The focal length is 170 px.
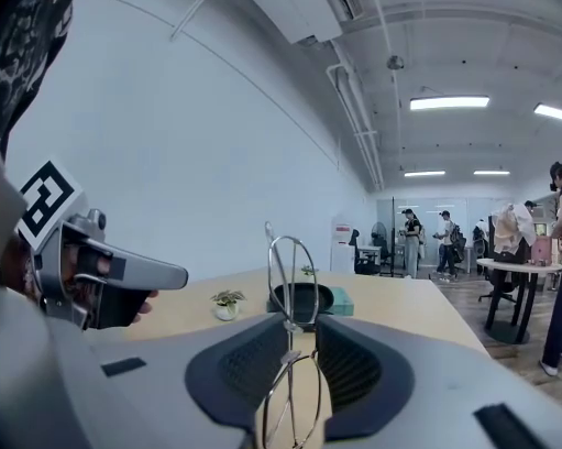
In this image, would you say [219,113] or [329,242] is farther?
[329,242]

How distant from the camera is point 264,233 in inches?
49.05

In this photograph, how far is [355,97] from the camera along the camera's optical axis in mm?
1768

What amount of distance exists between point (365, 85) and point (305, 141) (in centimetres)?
207.5

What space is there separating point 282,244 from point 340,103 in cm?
285.9

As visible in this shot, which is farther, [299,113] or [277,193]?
[299,113]

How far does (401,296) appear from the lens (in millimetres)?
509

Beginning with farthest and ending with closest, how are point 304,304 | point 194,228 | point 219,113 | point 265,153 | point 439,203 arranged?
point 439,203 → point 265,153 → point 219,113 → point 194,228 → point 304,304

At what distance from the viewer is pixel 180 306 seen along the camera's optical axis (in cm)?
44.9

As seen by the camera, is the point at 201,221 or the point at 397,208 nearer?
the point at 201,221

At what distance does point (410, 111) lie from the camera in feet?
8.494

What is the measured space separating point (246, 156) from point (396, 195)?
5.083m

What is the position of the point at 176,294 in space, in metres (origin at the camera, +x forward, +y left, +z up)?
(0.543, 0.392, -0.252)

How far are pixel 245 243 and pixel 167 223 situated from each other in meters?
0.502

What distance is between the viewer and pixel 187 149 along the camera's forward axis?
0.786 metres

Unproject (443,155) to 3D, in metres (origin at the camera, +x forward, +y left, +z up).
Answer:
(3.386, -4.765, 2.148)

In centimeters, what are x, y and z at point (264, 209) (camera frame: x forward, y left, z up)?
(125.6, 12.5, 11.3)

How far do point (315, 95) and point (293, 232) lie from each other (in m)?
2.106

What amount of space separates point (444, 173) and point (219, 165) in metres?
6.189

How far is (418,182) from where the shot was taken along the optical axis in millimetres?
4075

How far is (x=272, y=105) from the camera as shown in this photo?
133.2 centimetres

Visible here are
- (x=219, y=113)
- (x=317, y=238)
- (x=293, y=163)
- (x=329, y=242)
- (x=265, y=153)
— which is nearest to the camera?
(x=219, y=113)

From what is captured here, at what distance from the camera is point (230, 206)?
39.76 inches
